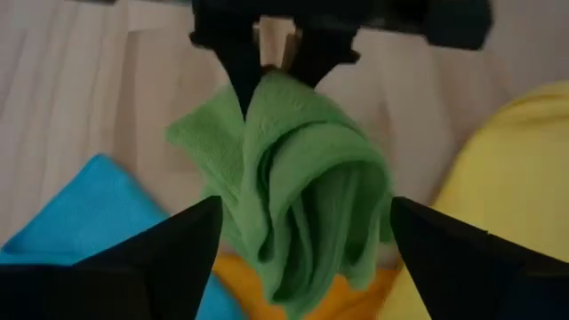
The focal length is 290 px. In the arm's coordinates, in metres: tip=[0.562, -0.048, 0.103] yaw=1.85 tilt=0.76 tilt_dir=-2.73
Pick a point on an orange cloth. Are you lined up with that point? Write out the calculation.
Orange cloth: pixel (347, 303)
Going straight down, the gripper lands at: (319, 244)
Offset right in the image ≈ 0.016 m
Offset up in the image ≈ -0.037 m
Image right, in the arm's axes = (cos(yaw), sin(yaw)) = (cos(1.85), sin(1.85)) = (-0.276, 0.961)
Image up, in the arm's axes = (-sin(yaw), cos(yaw)) = (-0.961, -0.276)
Move = offset right × image right + offset up × image up = 0.016 × (-0.276, 0.961) + (-0.037) × (-0.961, -0.276) = (0.031, 0.026) m
Goal = tip + move = (0.562, -0.048) + (0.031, 0.026) = (0.593, -0.022) m
Length of the move = √(0.031² + 0.026²) = 0.040 m
Lined up (within 0.02 m)? 0.040 ≥ 0.02, so no
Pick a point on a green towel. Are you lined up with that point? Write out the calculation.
Green towel: pixel (303, 155)
Going straight down, the gripper lands at: (319, 244)
Offset right in the image ≈ -0.001 m
Offset up in the image ≈ 0.014 m
Image right, in the arm's axes = (cos(yaw), sin(yaw)) = (cos(1.85), sin(1.85)) = (-0.276, 0.961)
Image up, in the arm's axes = (-sin(yaw), cos(yaw)) = (-0.961, -0.276)
Move = offset right × image right + offset up × image up = -0.001 × (-0.276, 0.961) + 0.014 × (-0.961, -0.276) = (-0.013, -0.005) m
Goal = tip + move = (0.562, -0.048) + (-0.013, -0.005) = (0.549, -0.053) m
Length of the move = √((-0.013)² + (-0.005)²) = 0.014 m
Lined up (within 0.02 m)? 0.014 < 0.02, so yes
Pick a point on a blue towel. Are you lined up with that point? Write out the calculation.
Blue towel: pixel (101, 210)
Going straight down, the gripper lands at: (319, 244)
Offset right in the image ≈ -0.166 m
Offset up in the image ≈ 0.027 m
Image right, in the arm's axes = (cos(yaw), sin(yaw)) = (cos(1.85), sin(1.85)) = (-0.276, 0.961)
Image up, in the arm's axes = (-sin(yaw), cos(yaw)) = (-0.961, -0.276)
Move = offset right × image right + offset up × image up = -0.166 × (-0.276, 0.961) + 0.027 × (-0.961, -0.276) = (0.020, -0.167) m
Goal = tip + move = (0.562, -0.048) + (0.020, -0.167) = (0.582, -0.215) m
Length of the move = √(0.020² + (-0.167)²) = 0.168 m
Lined up (within 0.02 m)? 0.168 ≥ 0.02, so no
